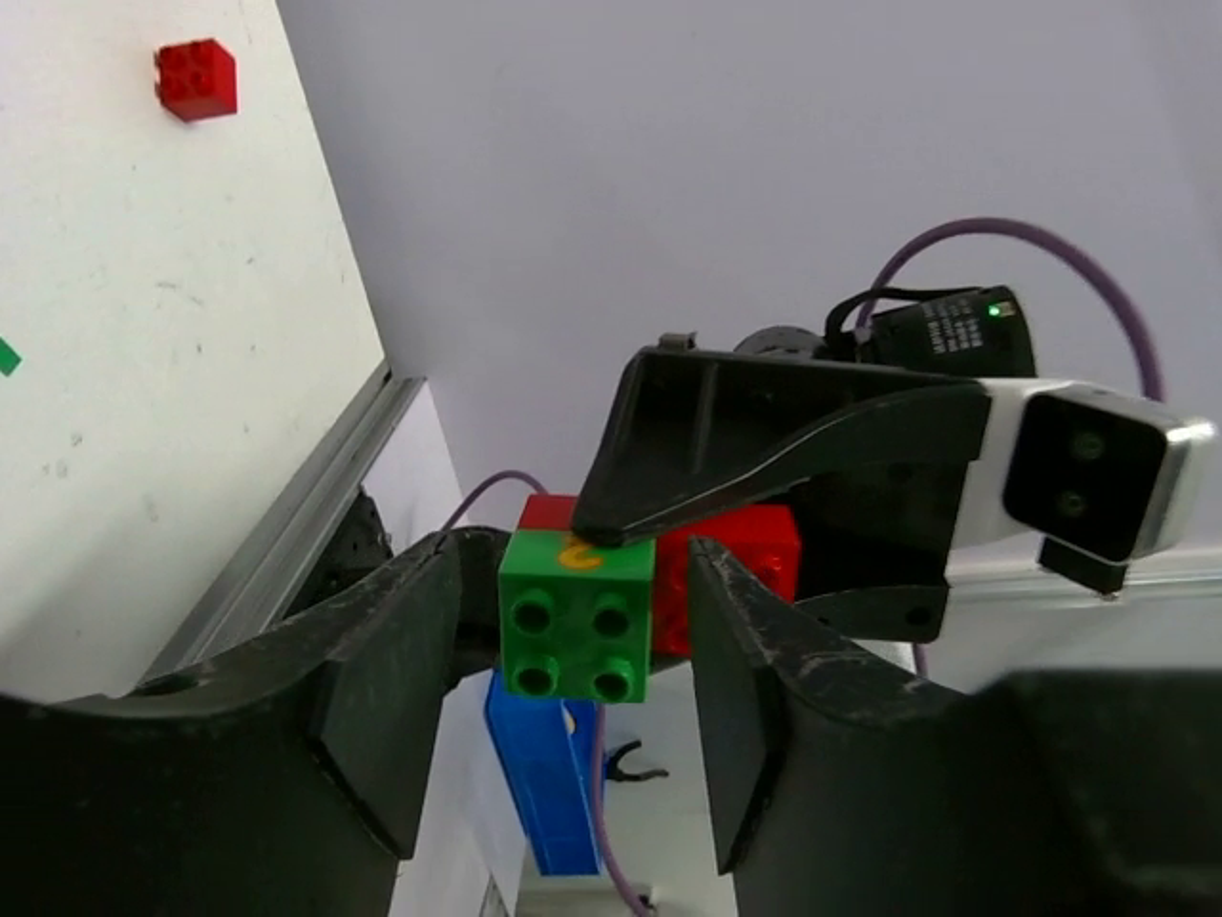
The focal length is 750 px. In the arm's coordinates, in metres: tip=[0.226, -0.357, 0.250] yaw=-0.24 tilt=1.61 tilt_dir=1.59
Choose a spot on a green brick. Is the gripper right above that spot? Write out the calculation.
Green brick: at (575, 619)
Spot straight below the gripper: left of the image
Error right in the image: about 0.017 m
Error up in the image: about -0.003 m
Image right, in the arm's axes = (cos(yaw), sin(yaw)) = (cos(-0.24), sin(-0.24)) = (0.971, -0.238)
Image up, in the arm's axes = (-sin(yaw), cos(yaw)) = (0.238, 0.971)
Move = error right * image right + error up * image up = 0.017 * (0.971, -0.238) + (-0.003) * (0.238, 0.971) = (0.016, -0.007) m
New position = tip + move = (0.226, -0.357) + (0.016, -0.007) = (0.242, -0.364) m
Distance to move = sqrt(0.016^2 + (-0.007)^2) = 0.017 m
Lined up (within 0.02 m)? 0.017 < 0.02, so yes
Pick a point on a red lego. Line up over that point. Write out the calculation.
Red lego: at (197, 71)
Spot straight below the gripper: left of the image
Error right in the image: about -0.075 m, after correcting for the viewing angle (in raw pixels, the point is right of the landing spot)
Error up in the image: about 0.314 m
Image right, in the arm's axes = (cos(yaw), sin(yaw)) = (cos(-0.24), sin(-0.24)) = (0.971, -0.238)
Image up, in the arm's axes = (-sin(yaw), cos(yaw)) = (0.238, 0.971)
Move = error right * image right + error up * image up = -0.075 * (0.971, -0.238) + 0.314 * (0.238, 0.971) = (0.002, 0.323) m
New position = tip + move = (0.226, -0.357) + (0.002, 0.323) = (0.228, -0.034) m
Distance to move = sqrt(0.002^2 + 0.323^2) = 0.323 m
Lined up already (within 0.02 m)? 0.323 >= 0.02, so no
